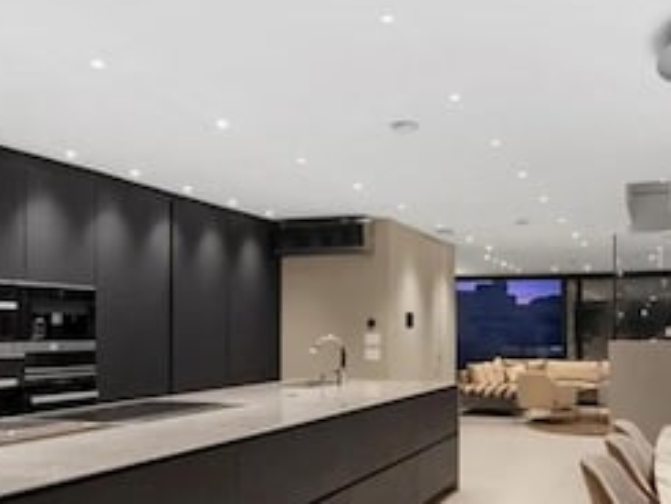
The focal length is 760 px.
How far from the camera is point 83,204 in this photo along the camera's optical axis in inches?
284

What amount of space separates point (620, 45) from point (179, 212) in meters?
5.56

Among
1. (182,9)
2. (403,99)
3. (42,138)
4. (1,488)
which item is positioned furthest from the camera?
(42,138)

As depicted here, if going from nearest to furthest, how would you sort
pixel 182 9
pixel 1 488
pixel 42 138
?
pixel 1 488, pixel 182 9, pixel 42 138

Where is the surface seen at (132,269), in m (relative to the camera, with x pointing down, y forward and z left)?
(0.21, 7.72, 1.90)

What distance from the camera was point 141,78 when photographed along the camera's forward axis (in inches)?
188

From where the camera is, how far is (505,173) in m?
7.18

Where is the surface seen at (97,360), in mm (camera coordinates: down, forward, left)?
(1019, 7190, 2104)

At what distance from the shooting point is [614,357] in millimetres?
7434

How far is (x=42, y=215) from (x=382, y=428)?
11.7 feet

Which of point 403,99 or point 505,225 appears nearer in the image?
point 403,99

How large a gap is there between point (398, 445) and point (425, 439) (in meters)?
0.64

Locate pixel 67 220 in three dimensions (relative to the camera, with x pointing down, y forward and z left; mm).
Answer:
(-230, 7016, 2255)

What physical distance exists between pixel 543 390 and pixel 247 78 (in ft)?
26.6

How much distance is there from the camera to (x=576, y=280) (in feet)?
57.0

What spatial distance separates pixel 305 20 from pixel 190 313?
5218 mm

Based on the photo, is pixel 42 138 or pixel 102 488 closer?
pixel 102 488

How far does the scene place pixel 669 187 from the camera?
768 centimetres

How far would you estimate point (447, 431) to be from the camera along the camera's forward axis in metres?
6.30

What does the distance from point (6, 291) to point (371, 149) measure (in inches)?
123

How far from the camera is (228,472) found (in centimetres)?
325

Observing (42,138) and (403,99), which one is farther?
(42,138)

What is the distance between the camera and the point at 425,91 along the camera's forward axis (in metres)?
4.85
